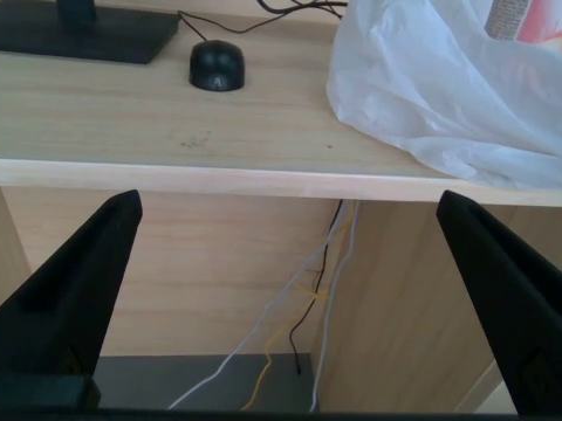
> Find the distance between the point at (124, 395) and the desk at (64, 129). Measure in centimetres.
approx. 96.7 cm
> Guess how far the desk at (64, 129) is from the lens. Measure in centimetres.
approx. 24.8 cm
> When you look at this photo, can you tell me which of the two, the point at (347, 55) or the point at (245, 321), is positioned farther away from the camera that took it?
the point at (245, 321)
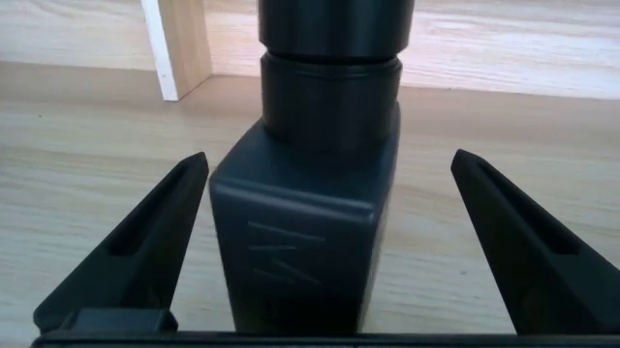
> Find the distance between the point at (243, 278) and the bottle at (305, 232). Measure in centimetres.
approx. 2.4 cm
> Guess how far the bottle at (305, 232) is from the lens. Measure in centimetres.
approx. 6.1 cm
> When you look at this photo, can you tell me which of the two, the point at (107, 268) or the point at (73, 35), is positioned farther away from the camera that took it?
the point at (73, 35)
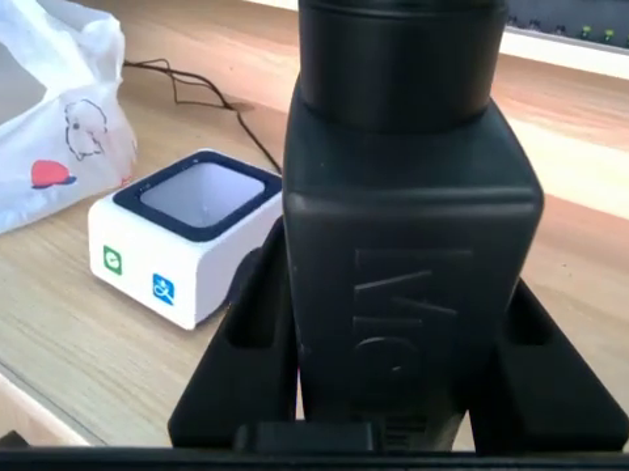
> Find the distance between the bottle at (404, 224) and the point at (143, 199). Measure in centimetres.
approx. 27.4 cm
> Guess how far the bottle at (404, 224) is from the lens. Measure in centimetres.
approx. 5.4 cm
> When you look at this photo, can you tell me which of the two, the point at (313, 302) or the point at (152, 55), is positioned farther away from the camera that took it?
the point at (152, 55)
